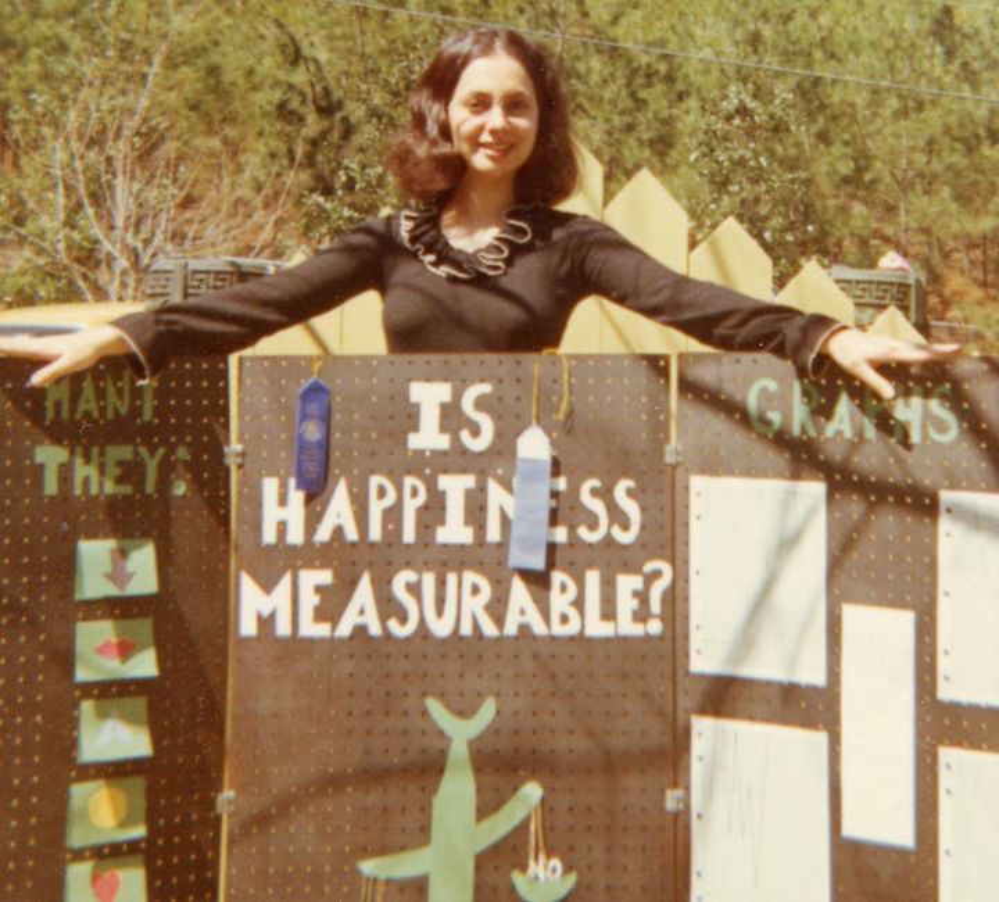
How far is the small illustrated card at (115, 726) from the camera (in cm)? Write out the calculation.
Edge pixels: (77, 730), (150, 730)
Real size: about 16.3 cm
Apparent size = 150 - 77 = 73 px
Focal length: about 1350 px
Depth = focal length * real size / apparent size = 1350 * 16.3 / 73 = 301.4 cm
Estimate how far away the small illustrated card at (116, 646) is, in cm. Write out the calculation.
Edge pixels: (74, 651), (156, 651)
Real size: about 18.4 cm
Apparent size = 156 - 74 = 82 px
Depth = focal length * real size / apparent size = 1350 * 18.4 / 82 = 302.9 cm
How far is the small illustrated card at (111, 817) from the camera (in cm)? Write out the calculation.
Edge pixels: (67, 813), (146, 813)
Real size: about 17.7 cm
Apparent size = 146 - 67 = 79 px
Depth = focal length * real size / apparent size = 1350 * 17.7 / 79 = 302.5 cm
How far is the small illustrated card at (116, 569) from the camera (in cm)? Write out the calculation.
Edge pixels: (75, 569), (157, 569)
Real size: about 18.4 cm
Apparent size = 157 - 75 = 82 px
Depth = focal length * real size / apparent size = 1350 * 18.4 / 82 = 302.9 cm
